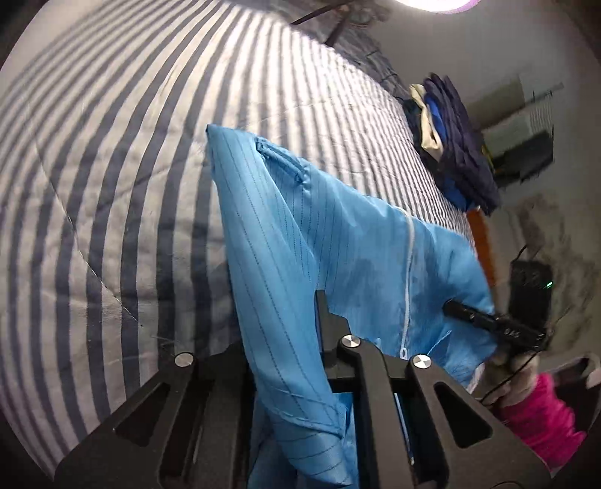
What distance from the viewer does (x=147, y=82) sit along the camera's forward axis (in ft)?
0.413

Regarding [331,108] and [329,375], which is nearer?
[329,375]

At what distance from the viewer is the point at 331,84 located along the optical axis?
0.989ft

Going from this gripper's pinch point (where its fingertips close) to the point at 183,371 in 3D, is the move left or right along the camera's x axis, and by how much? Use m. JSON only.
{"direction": "left", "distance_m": 0.039}

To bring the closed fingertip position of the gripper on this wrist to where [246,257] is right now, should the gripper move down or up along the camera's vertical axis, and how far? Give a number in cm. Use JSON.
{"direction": "up", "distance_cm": 2.9}

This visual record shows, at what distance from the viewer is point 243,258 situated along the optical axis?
7.5cm

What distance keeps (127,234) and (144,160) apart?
49 millimetres

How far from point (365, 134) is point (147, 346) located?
13.22 inches

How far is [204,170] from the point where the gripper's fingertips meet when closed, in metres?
0.104

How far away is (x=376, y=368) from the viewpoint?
65 mm

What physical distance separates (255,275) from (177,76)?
0.196m

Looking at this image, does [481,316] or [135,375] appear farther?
[481,316]

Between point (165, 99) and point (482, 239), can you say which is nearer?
point (165, 99)

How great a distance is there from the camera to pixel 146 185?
0.113 meters

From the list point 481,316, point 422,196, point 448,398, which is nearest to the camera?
point 448,398

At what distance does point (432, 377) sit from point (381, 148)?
0.324 metres

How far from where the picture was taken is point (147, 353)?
88 mm

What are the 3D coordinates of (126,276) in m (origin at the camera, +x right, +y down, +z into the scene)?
(-0.090, 0.019, 0.094)

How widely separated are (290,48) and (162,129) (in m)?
0.281

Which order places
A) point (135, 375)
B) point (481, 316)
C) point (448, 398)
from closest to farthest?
point (448, 398) < point (135, 375) < point (481, 316)

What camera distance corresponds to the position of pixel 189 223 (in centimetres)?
12.6

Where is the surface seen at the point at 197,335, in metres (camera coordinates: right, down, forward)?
(-0.057, 0.052, 0.110)

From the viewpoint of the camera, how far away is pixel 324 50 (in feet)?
1.116

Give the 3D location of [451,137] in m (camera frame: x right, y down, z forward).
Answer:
(0.306, -0.208, 0.365)

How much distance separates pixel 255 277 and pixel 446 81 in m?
0.604

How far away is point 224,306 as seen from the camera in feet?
0.409

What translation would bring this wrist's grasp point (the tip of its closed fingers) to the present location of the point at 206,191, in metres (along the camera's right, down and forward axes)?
(-0.060, -0.066, 0.007)
